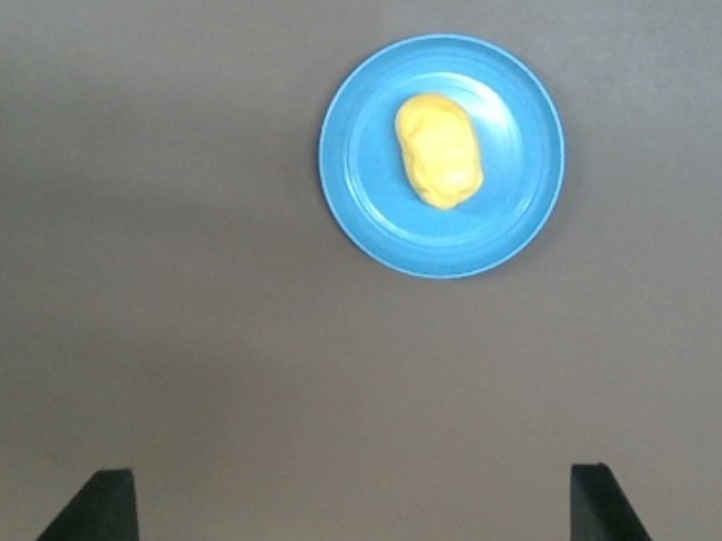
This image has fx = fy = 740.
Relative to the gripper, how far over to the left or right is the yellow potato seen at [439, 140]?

right: 0.042 metres

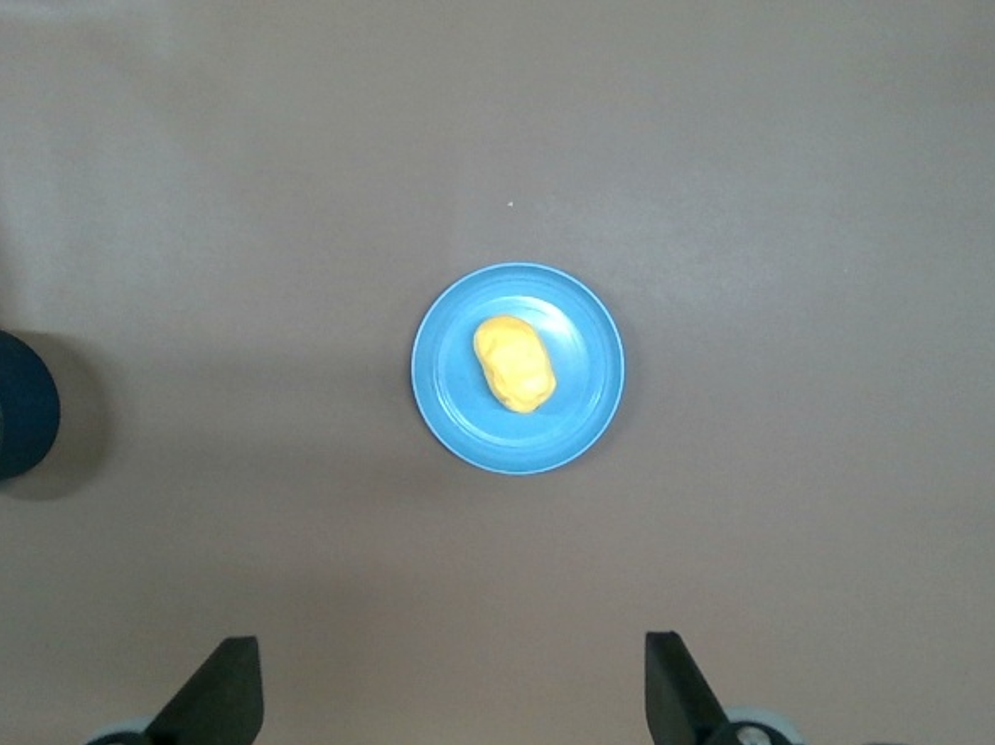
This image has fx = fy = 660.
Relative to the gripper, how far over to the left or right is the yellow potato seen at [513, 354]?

right: 0.029 metres

